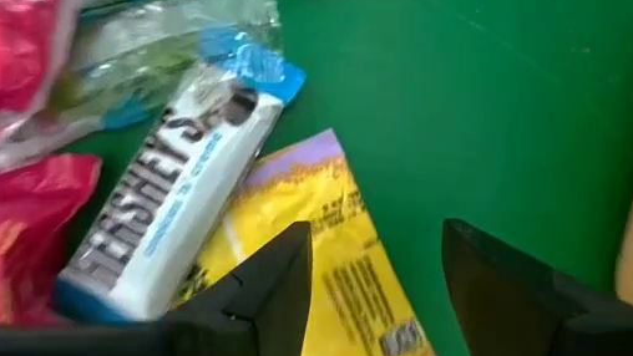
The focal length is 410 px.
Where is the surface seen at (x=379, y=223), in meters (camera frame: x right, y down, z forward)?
(0.020, 0.014, 0.128)

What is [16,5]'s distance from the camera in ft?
0.30

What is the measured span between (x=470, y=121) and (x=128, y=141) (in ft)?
0.34

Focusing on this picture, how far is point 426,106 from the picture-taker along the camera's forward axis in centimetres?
12.9

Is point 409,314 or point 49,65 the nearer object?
point 49,65

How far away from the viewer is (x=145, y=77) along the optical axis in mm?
115

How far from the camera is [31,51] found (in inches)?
3.74

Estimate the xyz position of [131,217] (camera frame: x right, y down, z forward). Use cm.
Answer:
(-4.9, 1.1, 11.1)

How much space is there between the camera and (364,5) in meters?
0.13

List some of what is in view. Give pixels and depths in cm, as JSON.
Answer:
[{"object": "white-and-blue bar", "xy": [168, 222], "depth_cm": 11.1}, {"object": "yellow packet", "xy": [343, 289], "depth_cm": 12.0}]

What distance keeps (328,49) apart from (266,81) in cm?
2.3

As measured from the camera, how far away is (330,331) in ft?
0.39

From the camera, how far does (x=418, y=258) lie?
0.13 meters

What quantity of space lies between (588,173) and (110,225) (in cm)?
15.1

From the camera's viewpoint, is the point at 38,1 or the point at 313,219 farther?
the point at 313,219

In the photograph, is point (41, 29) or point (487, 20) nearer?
point (41, 29)

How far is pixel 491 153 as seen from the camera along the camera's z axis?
13.0cm
